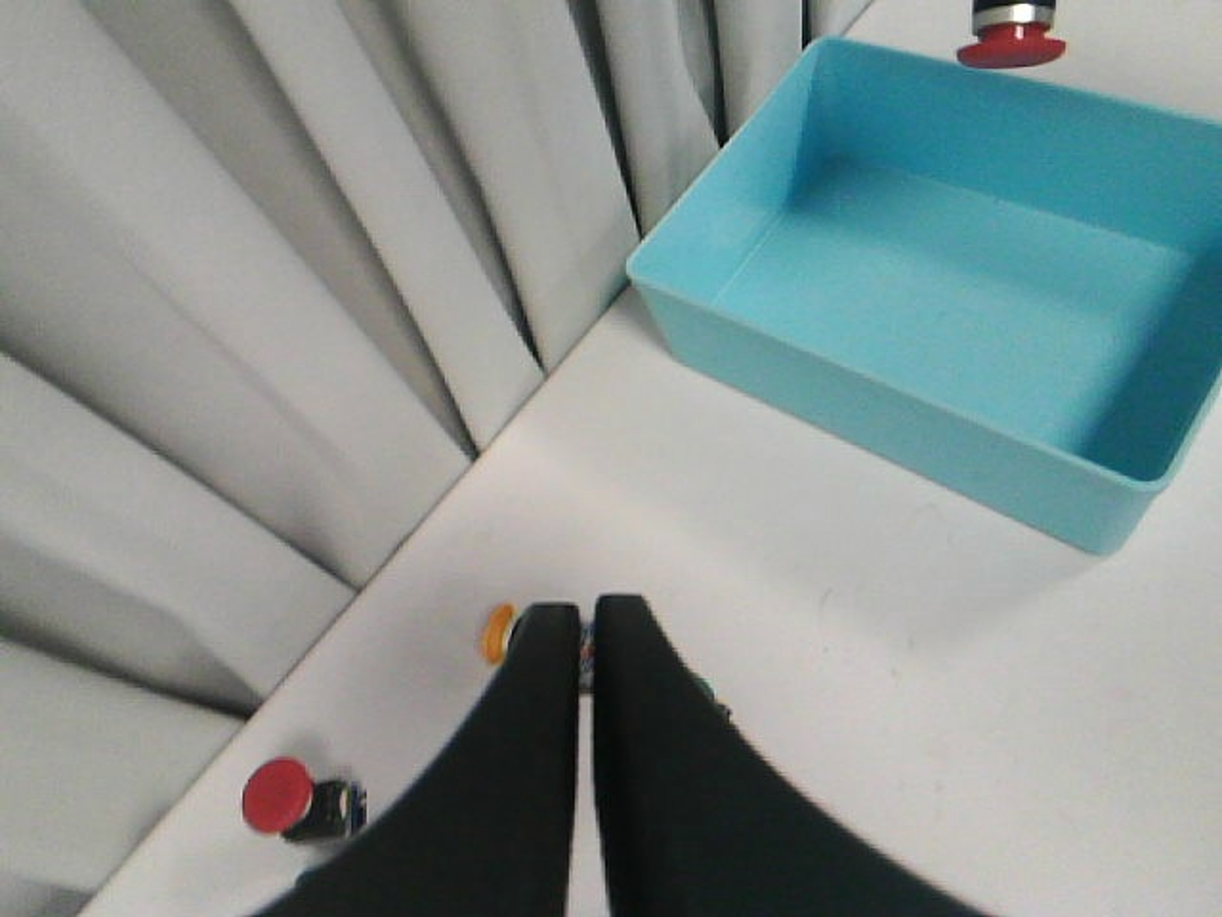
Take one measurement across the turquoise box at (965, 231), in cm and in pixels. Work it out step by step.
Physical span ~ 24.6 cm
Edge pixels: (865, 446), (1036, 82)
Apparent span = sqrt((1036 - 865)**2 + (446 - 82)**2) = 402 px
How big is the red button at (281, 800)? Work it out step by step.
Physical span ~ 3.6 cm
Edge pixels: (254, 773), (300, 819)
Apparent span = sqrt((300 - 254)**2 + (819 - 773)**2) = 65 px
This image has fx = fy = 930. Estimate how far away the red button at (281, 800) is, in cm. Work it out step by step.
Depth = focal length * physical span / apparent span = 930 * 3.6 / 65 = 51.5 cm
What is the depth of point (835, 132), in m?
0.705
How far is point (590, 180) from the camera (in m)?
0.599
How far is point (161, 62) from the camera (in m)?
0.384
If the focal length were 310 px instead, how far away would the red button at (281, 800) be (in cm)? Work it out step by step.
Depth = focal length * physical span / apparent span = 310 * 3.6 / 65 = 17.2 cm
